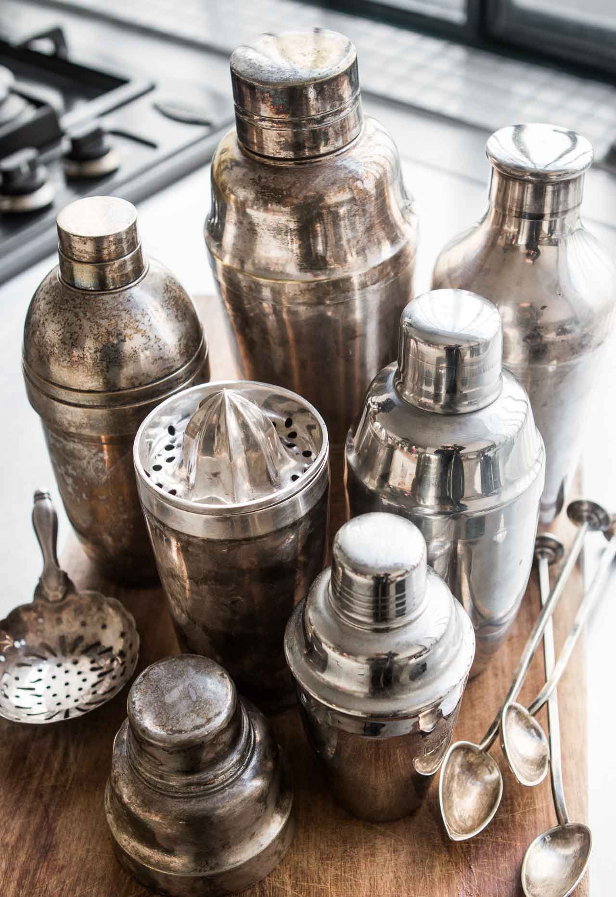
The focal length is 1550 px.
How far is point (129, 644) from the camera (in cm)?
78.4
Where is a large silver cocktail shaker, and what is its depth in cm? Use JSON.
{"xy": [310, 222], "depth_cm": 71.6}
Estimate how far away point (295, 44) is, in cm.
72.6
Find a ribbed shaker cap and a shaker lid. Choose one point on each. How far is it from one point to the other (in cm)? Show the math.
Ribbed shaker cap: pixel (296, 93), depth ~ 69.7 cm
Shaker lid: pixel (380, 626), depth ~ 63.9 cm
Gap across the image ~ 23.5 cm
Depth gap = 69.7 - 63.9 = 5.8 cm
Straight-line distance = sqrt(gap across the image**2 + depth gap**2) = sqrt(23.5**2 + 5.8**2) = 24.2 cm
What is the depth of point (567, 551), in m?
0.835
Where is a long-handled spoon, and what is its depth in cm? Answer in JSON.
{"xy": [476, 763], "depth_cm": 72.7}
